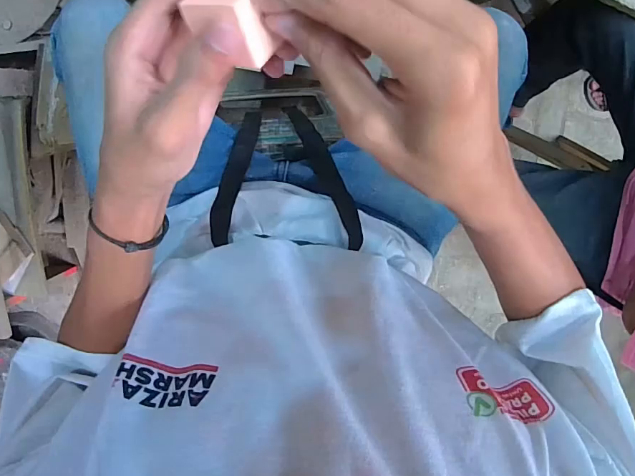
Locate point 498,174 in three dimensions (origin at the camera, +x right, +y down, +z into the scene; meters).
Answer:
(0.079, -0.027, 0.181)

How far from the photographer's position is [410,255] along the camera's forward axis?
45.8cm

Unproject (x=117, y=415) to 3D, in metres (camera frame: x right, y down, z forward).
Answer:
(-0.100, 0.092, 0.195)

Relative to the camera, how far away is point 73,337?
282mm

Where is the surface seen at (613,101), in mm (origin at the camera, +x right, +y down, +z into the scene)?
(501, -216, 594)

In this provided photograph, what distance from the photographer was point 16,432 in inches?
8.14

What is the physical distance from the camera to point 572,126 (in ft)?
3.676

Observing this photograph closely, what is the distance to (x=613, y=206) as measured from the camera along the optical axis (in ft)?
2.010

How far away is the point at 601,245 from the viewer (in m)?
0.585

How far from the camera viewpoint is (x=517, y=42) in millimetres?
441

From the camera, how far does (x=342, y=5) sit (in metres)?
0.120

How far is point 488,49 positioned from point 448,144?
37 mm

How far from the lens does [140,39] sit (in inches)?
6.21
